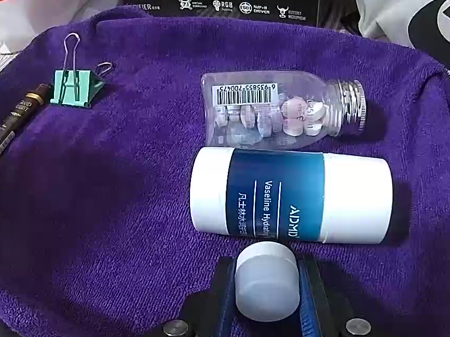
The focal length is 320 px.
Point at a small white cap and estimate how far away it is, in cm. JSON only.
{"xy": [266, 284], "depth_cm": 10.2}
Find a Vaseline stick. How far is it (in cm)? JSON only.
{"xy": [290, 196], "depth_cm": 11.0}
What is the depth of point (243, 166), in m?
0.114
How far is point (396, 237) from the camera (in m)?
0.130
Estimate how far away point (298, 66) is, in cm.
19.0
